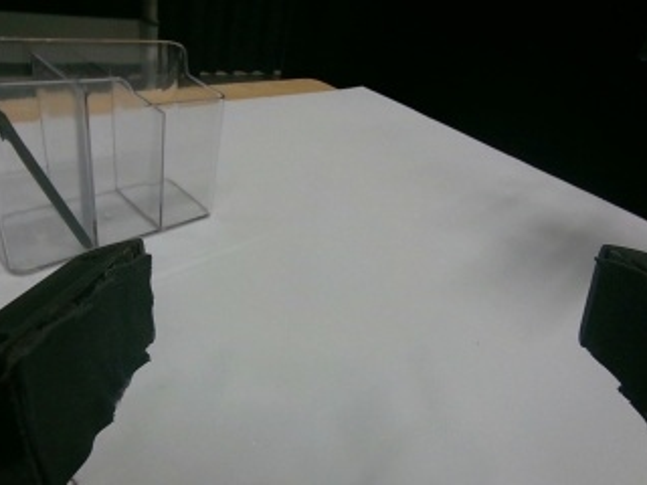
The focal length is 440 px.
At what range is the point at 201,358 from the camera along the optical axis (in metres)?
0.214

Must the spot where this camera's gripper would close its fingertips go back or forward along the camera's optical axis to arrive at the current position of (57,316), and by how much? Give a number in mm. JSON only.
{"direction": "back", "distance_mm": 51}

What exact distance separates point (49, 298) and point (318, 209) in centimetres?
29.7

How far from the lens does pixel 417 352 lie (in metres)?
0.252

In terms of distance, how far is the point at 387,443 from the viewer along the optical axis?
0.201 m

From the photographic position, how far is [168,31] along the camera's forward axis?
83.06 inches

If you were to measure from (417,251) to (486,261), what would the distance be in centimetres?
5.9

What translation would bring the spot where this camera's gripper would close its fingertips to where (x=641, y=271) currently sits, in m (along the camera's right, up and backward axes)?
(0.046, 0.002, 0.037)

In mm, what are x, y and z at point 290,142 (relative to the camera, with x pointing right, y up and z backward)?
(-34, 103, -451)

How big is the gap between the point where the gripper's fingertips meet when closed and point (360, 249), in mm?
210

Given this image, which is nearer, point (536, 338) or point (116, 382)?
point (116, 382)

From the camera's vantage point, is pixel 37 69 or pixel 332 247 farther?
pixel 332 247

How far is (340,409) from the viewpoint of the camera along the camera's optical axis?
0.209 m

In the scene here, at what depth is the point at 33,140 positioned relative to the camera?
0.197 metres

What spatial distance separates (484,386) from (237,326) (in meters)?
0.140

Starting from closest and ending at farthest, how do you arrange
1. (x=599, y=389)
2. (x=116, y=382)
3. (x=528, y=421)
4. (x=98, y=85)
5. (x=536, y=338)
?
(x=116, y=382)
(x=98, y=85)
(x=528, y=421)
(x=599, y=389)
(x=536, y=338)

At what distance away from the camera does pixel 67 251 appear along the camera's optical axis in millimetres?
242

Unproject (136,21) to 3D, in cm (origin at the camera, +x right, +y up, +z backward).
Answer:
(-68.2, 80.7, -159.3)

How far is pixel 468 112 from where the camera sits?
3.751 ft

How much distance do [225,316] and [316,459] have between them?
9.1 centimetres

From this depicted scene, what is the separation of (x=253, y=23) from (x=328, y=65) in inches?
44.96

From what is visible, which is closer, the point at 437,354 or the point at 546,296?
the point at 437,354

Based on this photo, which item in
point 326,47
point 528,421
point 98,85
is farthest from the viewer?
point 326,47

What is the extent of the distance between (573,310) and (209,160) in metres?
0.283

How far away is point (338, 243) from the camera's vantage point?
32.3 centimetres

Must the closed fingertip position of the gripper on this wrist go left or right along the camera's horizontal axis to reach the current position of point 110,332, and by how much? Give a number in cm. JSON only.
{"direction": "left", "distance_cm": 4.6}

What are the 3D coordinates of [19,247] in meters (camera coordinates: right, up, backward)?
(-0.154, -0.003, -0.221)
